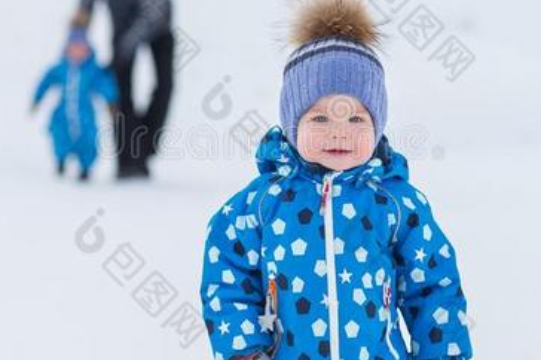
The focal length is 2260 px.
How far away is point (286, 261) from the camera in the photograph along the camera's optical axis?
4.77 metres

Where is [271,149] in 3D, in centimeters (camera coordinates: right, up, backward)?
(0, 7, -501)

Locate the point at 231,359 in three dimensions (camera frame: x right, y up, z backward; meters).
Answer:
(-0.08, -0.37, -4.72)

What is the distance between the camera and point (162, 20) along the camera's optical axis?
15.8m

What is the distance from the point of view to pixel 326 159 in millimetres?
4852

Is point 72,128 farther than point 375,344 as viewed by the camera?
Yes

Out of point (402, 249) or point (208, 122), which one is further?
point (208, 122)

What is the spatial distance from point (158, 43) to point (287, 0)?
10525 mm

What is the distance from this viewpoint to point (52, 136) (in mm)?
16586

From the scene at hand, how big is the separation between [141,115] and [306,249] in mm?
11739

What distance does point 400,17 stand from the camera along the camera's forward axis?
3721cm

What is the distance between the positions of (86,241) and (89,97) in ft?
16.3

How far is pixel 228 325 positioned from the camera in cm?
476

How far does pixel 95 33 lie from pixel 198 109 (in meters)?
3.35

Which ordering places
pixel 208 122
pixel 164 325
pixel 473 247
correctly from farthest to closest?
pixel 208 122 → pixel 473 247 → pixel 164 325

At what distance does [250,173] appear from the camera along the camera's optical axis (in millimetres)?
18815

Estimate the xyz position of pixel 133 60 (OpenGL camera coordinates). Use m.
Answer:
(-0.98, 0.86, -16.14)

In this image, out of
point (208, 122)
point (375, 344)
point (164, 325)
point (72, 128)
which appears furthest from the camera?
point (208, 122)

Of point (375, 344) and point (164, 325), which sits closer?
point (375, 344)

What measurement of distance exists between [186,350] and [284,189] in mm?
3772

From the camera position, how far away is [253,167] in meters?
19.8

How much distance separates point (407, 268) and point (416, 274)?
23mm

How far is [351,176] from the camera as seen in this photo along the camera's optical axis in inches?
192
